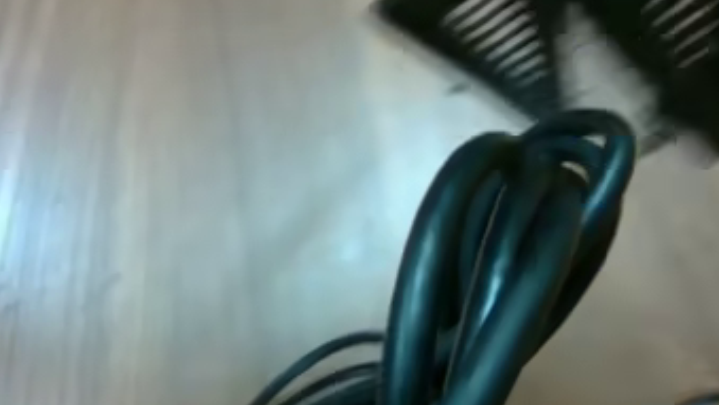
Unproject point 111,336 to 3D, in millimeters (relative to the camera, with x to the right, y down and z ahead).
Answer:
(-125, 68, 351)

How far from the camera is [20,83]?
437mm

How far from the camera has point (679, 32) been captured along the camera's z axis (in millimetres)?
153

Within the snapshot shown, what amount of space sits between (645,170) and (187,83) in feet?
0.93

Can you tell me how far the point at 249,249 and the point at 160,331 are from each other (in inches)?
2.48

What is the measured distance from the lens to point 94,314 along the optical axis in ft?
1.17

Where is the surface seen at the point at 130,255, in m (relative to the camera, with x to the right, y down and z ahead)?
(-0.122, 0.029, 0.375)

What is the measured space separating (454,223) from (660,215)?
1.128 feet

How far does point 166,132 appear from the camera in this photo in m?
0.42

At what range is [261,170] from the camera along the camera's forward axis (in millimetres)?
403

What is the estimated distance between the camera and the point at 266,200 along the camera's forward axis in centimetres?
39.3

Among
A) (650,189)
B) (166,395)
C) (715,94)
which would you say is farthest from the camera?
(650,189)

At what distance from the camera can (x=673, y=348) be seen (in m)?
0.35

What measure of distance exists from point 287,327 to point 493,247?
28.3cm

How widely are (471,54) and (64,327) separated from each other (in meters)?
0.25

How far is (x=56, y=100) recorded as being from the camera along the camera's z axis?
1.412ft

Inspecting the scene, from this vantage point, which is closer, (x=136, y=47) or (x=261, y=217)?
(x=261, y=217)

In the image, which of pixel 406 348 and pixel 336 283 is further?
pixel 336 283

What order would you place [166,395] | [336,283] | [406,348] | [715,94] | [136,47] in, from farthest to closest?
1. [136,47]
2. [336,283]
3. [166,395]
4. [715,94]
5. [406,348]

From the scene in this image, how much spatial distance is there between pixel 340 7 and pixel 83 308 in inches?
9.99

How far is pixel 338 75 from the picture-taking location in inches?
17.38

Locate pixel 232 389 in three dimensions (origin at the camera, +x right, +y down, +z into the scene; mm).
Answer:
(-62, 92, 336)

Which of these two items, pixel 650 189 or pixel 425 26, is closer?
pixel 425 26
